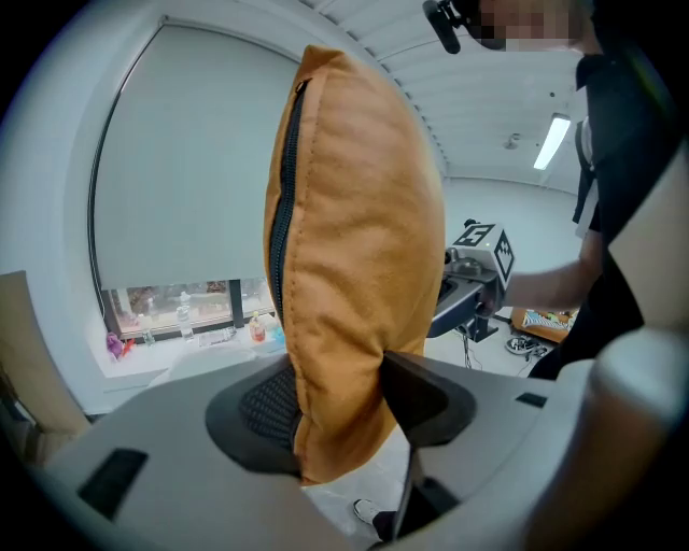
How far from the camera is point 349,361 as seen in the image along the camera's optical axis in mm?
75

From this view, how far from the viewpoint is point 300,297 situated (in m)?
0.068

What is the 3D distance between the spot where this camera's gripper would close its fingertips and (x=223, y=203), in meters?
1.109

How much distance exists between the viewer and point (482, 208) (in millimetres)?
2308

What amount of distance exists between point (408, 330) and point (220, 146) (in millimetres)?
1266

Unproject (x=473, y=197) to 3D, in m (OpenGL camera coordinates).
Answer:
(2.414, 1.448, -2.401)

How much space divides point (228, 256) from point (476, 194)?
3777mm

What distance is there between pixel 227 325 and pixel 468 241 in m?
1.370

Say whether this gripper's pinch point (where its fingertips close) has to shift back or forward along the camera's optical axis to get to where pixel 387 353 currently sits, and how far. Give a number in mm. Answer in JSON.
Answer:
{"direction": "back", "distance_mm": 25}

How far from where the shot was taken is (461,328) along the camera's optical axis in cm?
19.5

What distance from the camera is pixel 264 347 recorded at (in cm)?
96.1

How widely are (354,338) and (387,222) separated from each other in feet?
0.189

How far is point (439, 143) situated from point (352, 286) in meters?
3.264

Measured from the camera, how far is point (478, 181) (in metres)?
2.299

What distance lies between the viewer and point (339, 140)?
2.37 inches

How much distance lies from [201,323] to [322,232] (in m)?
1.368

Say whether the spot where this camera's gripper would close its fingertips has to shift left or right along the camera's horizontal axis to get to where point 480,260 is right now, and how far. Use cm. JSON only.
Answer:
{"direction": "right", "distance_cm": 15.7}

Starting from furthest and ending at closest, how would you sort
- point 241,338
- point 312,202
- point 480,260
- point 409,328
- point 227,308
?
point 227,308 → point 241,338 → point 480,260 → point 409,328 → point 312,202

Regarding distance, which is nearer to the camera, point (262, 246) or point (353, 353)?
point (353, 353)

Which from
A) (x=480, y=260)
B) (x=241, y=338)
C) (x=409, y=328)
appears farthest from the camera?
(x=241, y=338)

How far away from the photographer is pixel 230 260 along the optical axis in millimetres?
903

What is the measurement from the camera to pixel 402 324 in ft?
0.286

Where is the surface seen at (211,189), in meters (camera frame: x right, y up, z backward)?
(-0.773, 0.496, -0.730)

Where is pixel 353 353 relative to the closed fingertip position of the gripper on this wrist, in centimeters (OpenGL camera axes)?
(-0.3, 1.4, 3.4)

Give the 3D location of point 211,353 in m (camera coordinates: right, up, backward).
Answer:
(-0.670, -0.401, -0.640)

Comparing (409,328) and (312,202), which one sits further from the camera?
(409,328)

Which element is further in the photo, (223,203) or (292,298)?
(223,203)
